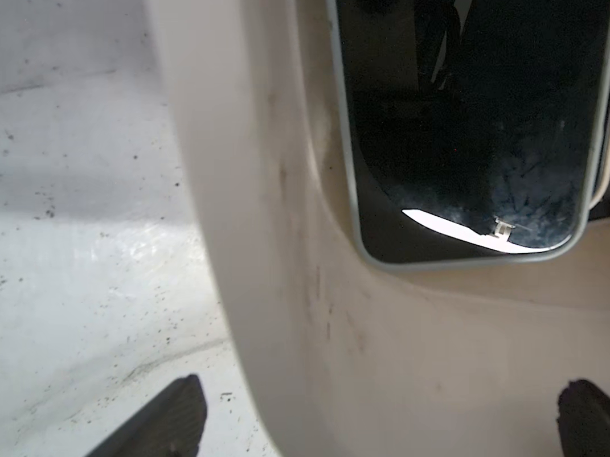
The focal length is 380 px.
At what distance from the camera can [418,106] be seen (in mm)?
101

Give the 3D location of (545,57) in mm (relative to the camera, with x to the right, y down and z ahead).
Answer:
(65, -43, 89)

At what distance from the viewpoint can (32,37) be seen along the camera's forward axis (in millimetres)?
109

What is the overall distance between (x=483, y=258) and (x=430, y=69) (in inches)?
2.41

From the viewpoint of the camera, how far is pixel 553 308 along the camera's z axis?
5.31 inches

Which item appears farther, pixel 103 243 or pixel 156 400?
pixel 103 243

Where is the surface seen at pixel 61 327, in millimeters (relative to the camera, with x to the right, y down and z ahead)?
(-76, 29, 149)

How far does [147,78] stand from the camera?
0.116 meters

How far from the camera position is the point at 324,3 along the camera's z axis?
9.9 cm

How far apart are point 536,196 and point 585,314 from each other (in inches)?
2.36

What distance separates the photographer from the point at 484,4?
0.086m

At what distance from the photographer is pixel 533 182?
0.348ft

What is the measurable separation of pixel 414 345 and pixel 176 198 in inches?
3.37

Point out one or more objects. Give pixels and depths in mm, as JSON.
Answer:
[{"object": "grey-edged phone", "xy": [465, 54], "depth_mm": 93}]

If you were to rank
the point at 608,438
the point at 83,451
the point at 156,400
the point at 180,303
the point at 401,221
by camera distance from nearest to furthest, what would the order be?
the point at 608,438 → the point at 156,400 → the point at 401,221 → the point at 180,303 → the point at 83,451

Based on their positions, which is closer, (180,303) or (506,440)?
(506,440)

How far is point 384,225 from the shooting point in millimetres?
120

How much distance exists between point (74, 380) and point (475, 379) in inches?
5.34
